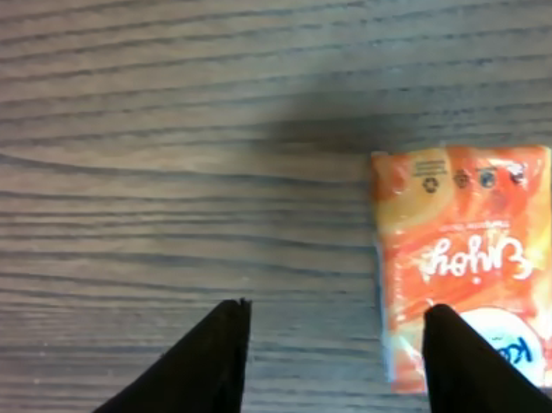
[request] Of the two sideways gaps around the small orange sachet located at <463, 245>, is the gap to the left border the smaller one?
[reply] No
[request] Which side, left or right, should the arm veer to deliberately nudge the small orange sachet located at <463, 245>?
[reply] Right
